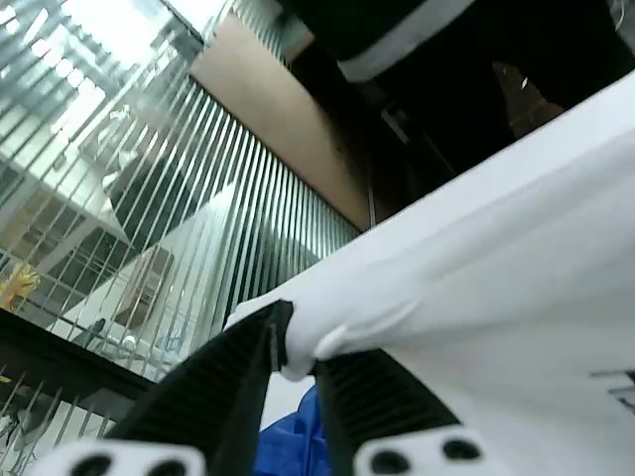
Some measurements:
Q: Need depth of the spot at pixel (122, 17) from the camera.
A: 52.3 in
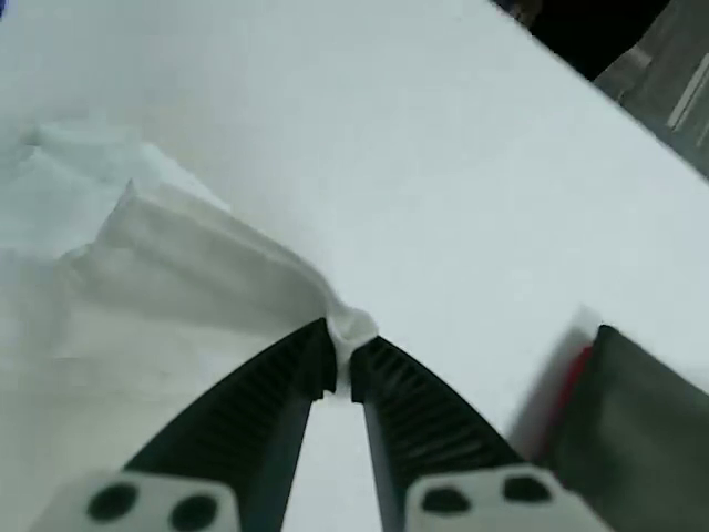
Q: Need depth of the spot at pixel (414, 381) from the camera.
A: 4.3 in
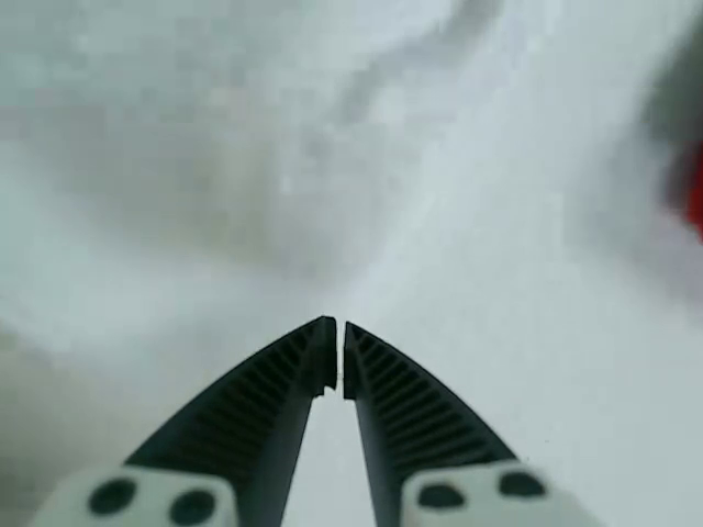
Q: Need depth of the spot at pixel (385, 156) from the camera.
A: 6.0 in
